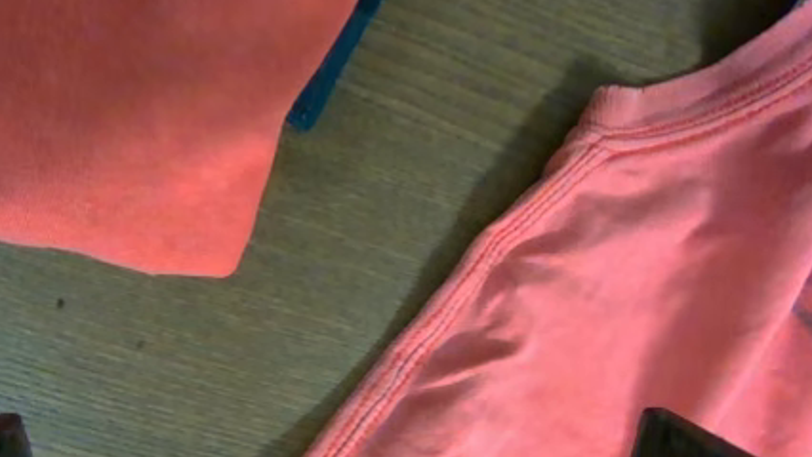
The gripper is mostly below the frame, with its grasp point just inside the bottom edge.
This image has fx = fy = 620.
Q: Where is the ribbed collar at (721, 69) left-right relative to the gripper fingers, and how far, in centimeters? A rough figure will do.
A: I need to move sideways to line up with the ribbed collar at (721, 69), and the move is 14 cm right.
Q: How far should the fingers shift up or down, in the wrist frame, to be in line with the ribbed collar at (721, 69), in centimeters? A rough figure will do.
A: The vertical component of the ribbed collar at (721, 69)'s offset from the gripper axis, in the wrist image, is 3 cm up.
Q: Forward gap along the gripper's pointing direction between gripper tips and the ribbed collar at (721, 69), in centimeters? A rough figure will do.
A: The approach depth from the fingertips to the ribbed collar at (721, 69) is about 15 cm.
